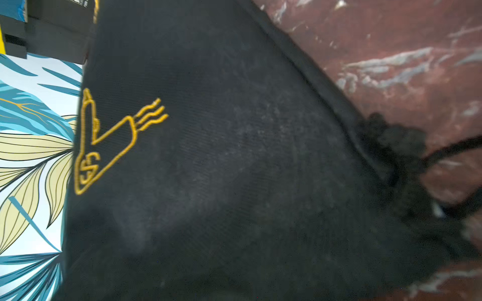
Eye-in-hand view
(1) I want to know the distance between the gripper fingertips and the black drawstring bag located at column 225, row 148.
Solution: 2.0 inches
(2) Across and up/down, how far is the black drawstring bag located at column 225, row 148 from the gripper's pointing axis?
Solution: left 0.3 inches and up 1.9 inches
